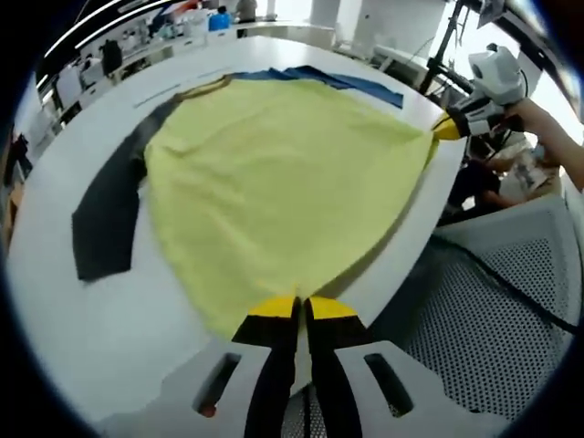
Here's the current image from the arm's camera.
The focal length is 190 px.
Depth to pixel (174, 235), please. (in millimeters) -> 146 mm
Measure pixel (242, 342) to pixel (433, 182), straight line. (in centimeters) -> 28.2 cm
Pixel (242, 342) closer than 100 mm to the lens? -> Yes
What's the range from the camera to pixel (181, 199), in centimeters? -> 16.4 cm
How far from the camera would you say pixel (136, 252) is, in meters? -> 0.132 m
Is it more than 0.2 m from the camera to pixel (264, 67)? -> Yes
